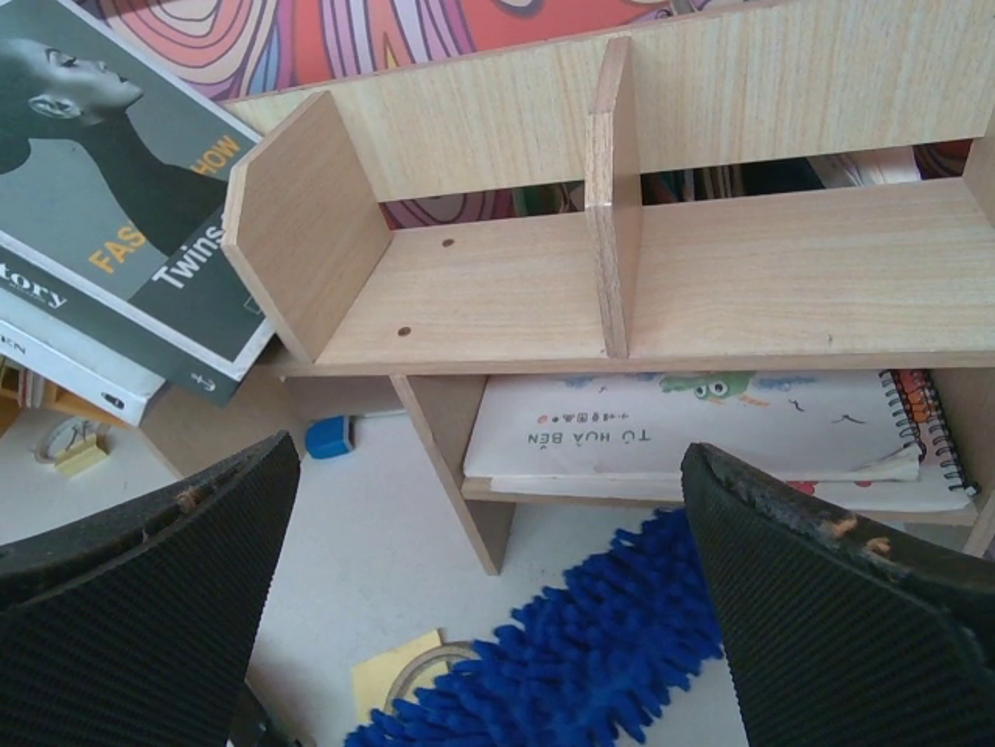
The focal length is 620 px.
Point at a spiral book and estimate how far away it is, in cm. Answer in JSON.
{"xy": [613, 434], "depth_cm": 42.2}
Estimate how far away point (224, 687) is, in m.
0.111
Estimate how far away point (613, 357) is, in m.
0.318
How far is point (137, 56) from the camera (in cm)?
38.7
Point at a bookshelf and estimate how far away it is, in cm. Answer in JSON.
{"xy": [862, 276], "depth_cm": 31.6}
